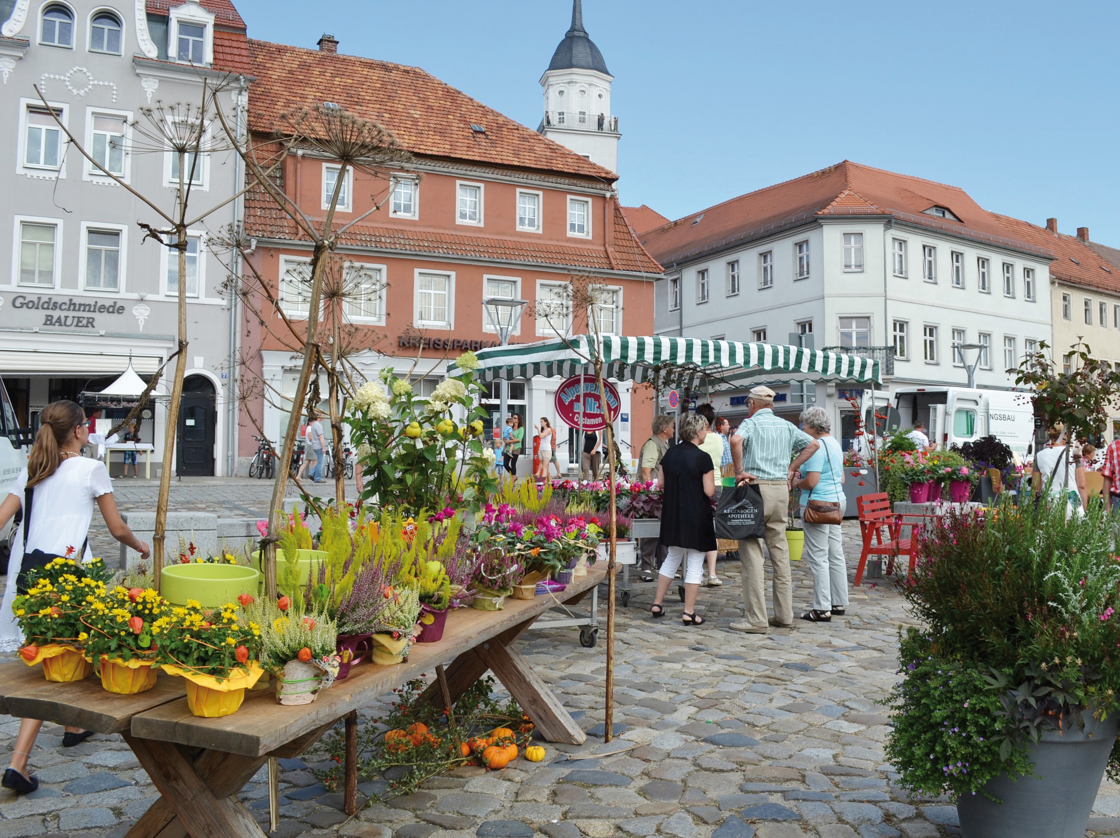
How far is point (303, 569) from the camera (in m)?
2.873
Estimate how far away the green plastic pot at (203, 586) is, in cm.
258.6
